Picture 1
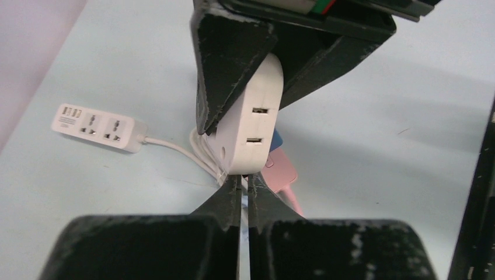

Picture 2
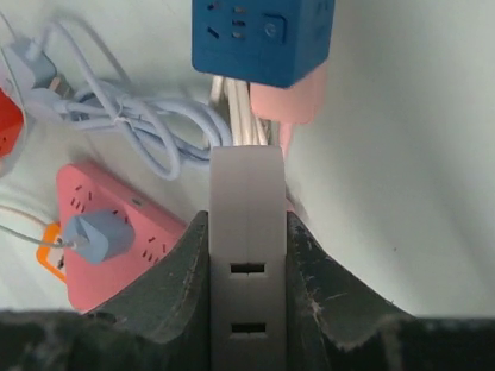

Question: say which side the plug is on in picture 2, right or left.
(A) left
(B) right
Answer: (A)

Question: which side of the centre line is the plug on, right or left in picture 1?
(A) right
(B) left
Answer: (B)

